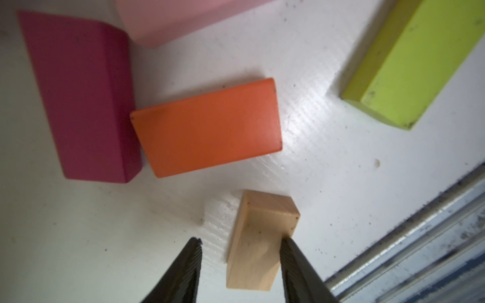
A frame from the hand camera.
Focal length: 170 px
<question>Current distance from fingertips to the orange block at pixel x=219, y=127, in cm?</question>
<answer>6.5 centimetres</answer>
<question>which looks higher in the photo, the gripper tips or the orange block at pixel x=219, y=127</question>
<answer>the orange block at pixel x=219, y=127</answer>
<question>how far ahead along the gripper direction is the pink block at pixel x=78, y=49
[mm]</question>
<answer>6 millimetres</answer>
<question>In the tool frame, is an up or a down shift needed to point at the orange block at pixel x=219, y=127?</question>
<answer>up</answer>
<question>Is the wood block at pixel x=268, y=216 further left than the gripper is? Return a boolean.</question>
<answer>false</answer>
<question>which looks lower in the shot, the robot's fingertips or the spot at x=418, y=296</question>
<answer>the spot at x=418, y=296</answer>
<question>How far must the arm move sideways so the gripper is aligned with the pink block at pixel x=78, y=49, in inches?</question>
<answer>2.3 inches to the left</answer>
